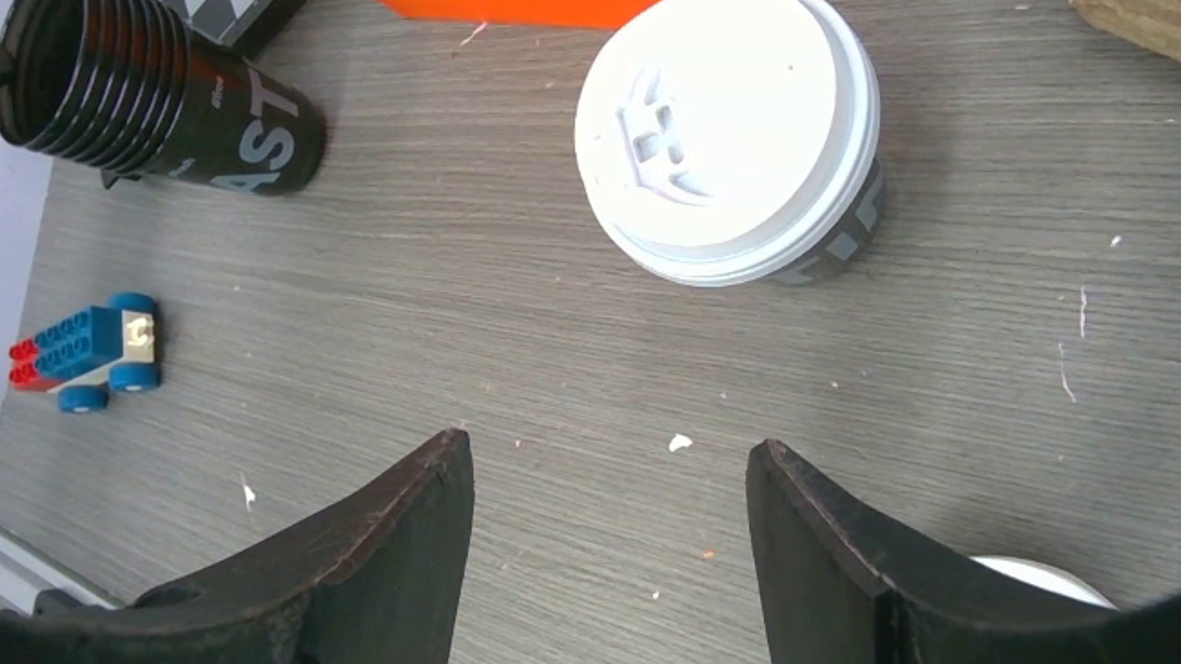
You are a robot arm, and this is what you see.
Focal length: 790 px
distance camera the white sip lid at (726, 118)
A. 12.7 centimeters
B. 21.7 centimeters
B. 21.7 centimeters
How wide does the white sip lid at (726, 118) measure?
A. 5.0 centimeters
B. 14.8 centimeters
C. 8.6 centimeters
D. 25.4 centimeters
C. 8.6 centimeters
